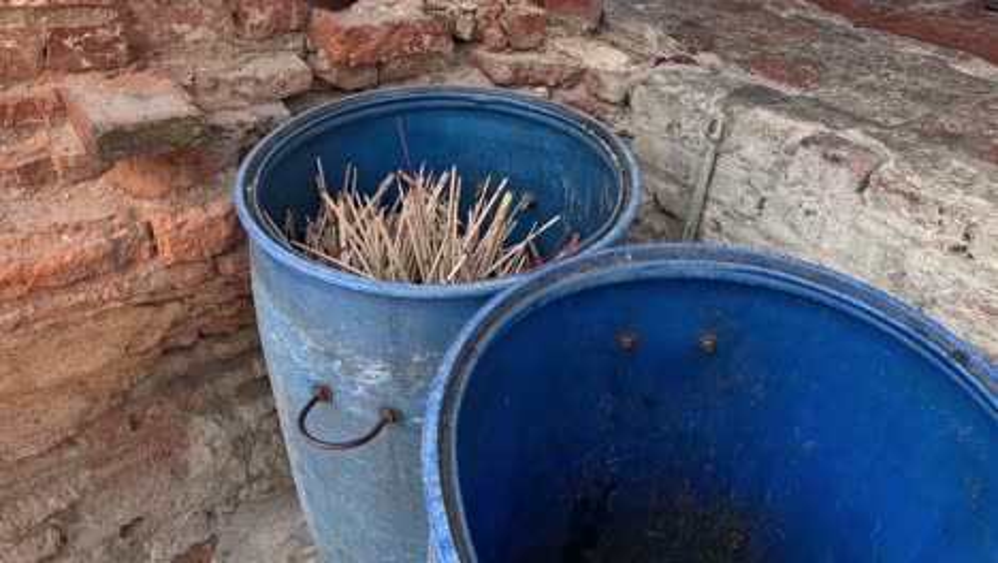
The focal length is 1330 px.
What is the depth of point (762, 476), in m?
1.760
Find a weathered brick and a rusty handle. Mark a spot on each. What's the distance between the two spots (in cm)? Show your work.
Weathered brick: pixel (133, 116), depth ≈ 190.4 cm
Rusty handle: pixel (327, 397), depth ≈ 187.0 cm
Gap in the image plane ≈ 48.8 cm
Depth gap = 190.4 − 187.0 = 3.4 cm
Total distance = √(gap in the image plane² + depth gap²) = √(48.8² + 3.4²) = 48.9 cm
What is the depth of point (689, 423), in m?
1.756
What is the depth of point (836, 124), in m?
2.089
